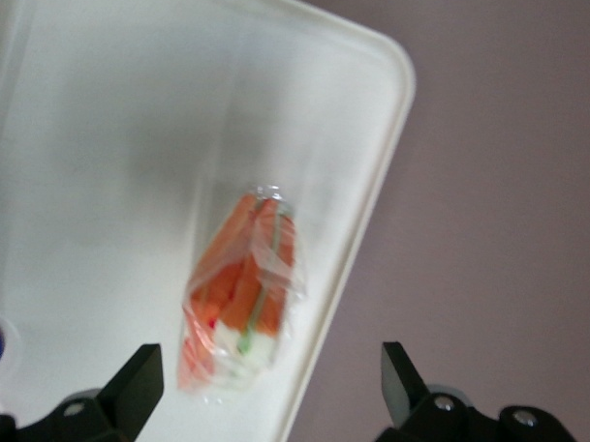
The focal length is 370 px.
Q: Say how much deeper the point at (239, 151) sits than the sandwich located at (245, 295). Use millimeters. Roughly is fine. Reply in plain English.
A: Compared with the sandwich located at (245, 295), the point at (239, 151) is farther from the lens by 63 mm.
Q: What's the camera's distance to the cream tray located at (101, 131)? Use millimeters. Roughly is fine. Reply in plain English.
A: Seen from the camera, the cream tray located at (101, 131) lies at a depth of 248 mm.
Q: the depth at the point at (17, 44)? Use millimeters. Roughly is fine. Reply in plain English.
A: Measured from the camera, the point at (17, 44) is 238 mm away.
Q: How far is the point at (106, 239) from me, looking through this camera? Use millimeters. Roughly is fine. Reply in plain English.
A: In camera coordinates, the point at (106, 239) has a depth of 256 mm.
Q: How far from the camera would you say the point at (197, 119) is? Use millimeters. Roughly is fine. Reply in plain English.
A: In this image, the depth of the point at (197, 119) is roughly 251 mm.
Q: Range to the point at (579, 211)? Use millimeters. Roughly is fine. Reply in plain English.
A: From the viewpoint of this photo, the point at (579, 211) is 278 mm away.
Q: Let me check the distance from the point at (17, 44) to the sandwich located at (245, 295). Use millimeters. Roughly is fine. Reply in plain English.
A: As the crow flies, the point at (17, 44) to the sandwich located at (245, 295) is 219 mm.
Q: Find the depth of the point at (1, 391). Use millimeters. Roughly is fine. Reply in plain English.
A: Looking through the camera, the point at (1, 391) is about 264 mm away.
